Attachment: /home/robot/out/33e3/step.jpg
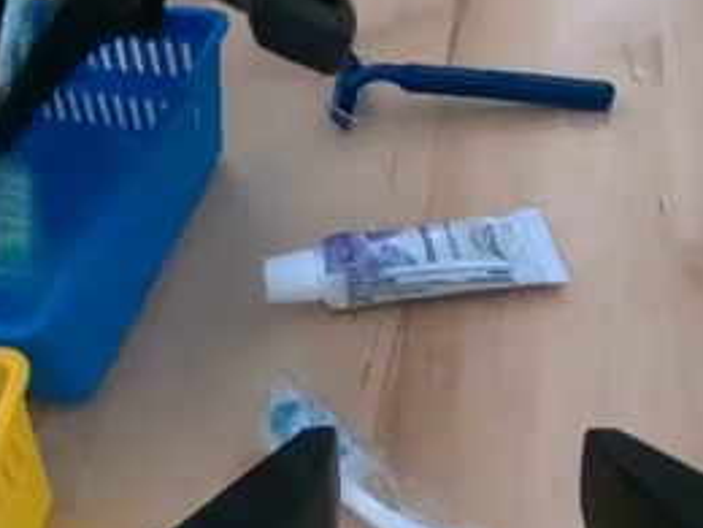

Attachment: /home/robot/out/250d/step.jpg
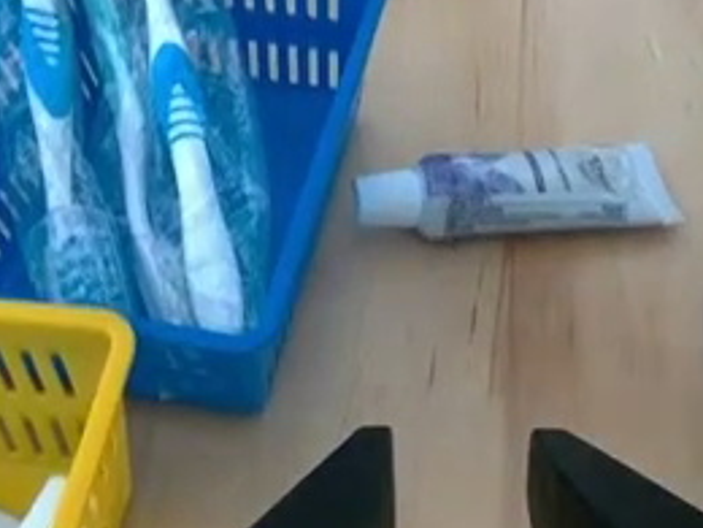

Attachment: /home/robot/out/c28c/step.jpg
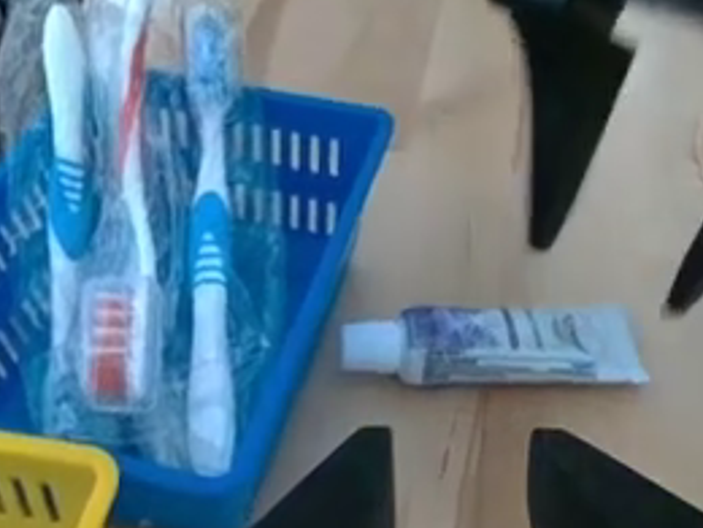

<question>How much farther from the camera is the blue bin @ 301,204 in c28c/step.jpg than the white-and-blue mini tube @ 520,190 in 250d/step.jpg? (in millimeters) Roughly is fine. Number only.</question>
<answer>61</answer>
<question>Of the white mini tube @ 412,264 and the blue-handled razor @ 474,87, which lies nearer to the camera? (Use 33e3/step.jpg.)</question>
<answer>white mini tube</answer>
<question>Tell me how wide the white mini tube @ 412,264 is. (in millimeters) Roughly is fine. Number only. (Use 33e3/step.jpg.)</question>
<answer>24</answer>
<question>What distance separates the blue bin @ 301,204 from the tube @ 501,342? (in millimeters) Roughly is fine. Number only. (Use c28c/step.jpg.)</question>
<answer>94</answer>
